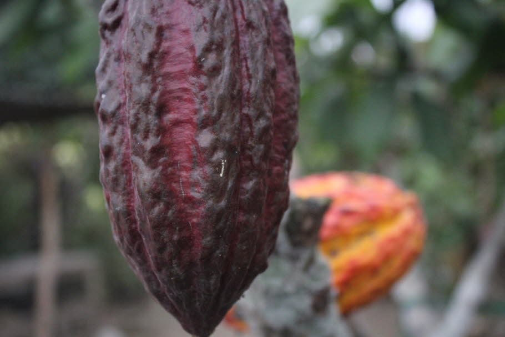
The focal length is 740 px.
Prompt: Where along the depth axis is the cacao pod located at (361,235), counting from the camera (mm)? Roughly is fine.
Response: 566 millimetres

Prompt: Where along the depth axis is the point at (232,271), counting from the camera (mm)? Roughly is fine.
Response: 350 millimetres

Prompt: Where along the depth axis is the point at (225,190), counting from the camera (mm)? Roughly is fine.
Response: 343 millimetres

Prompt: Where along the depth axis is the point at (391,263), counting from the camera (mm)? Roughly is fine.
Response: 572 millimetres

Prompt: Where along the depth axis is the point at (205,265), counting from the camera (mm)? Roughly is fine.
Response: 345 millimetres

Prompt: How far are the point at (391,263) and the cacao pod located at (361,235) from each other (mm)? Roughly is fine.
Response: 33 millimetres

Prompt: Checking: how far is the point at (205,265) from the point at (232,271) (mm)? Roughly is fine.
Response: 14 millimetres

